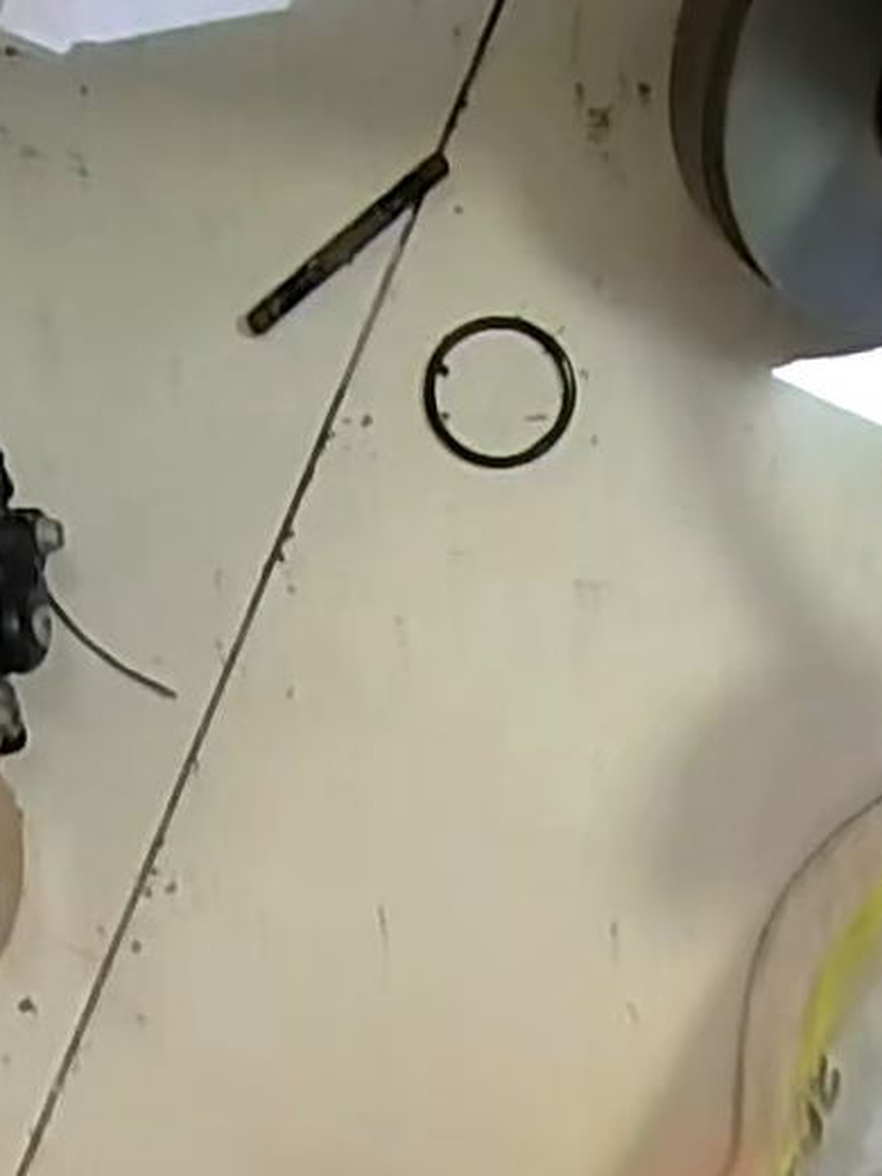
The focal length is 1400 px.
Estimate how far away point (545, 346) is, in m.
0.401
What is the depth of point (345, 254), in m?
0.392
